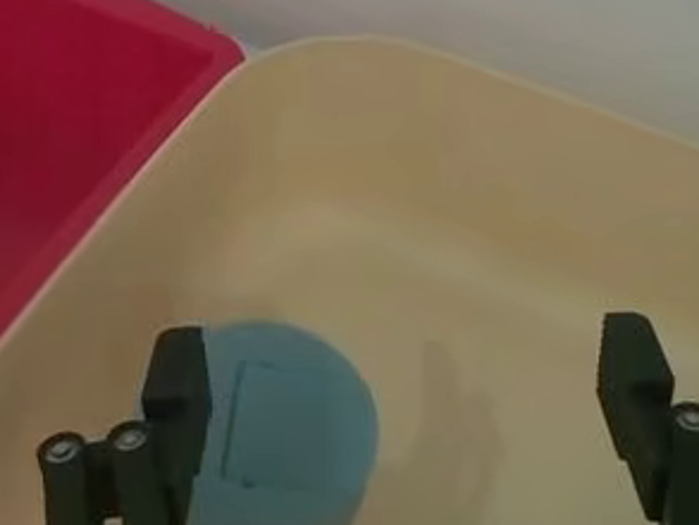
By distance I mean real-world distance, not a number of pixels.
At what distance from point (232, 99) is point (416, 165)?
0.077 metres

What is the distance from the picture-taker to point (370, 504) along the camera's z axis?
27.7 cm

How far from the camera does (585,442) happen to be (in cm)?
30.4

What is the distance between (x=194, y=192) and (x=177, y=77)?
0.046 m

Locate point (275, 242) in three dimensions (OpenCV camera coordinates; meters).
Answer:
(-0.025, -0.007, 0.324)

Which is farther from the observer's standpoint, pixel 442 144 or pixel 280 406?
pixel 442 144

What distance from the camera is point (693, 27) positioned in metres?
0.326

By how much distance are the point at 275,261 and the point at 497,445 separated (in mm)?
94

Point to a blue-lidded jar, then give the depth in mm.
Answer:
[280,430], 247 mm

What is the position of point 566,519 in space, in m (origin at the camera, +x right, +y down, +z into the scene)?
(0.064, 0.075, 0.287)

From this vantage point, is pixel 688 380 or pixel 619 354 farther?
pixel 688 380

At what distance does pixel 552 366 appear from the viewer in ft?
1.044

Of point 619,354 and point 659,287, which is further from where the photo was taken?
point 659,287

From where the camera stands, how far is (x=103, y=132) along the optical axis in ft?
1.061

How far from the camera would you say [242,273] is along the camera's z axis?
314mm

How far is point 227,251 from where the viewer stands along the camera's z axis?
1.010 feet

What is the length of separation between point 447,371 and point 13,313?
148 mm

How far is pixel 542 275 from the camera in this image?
331 millimetres
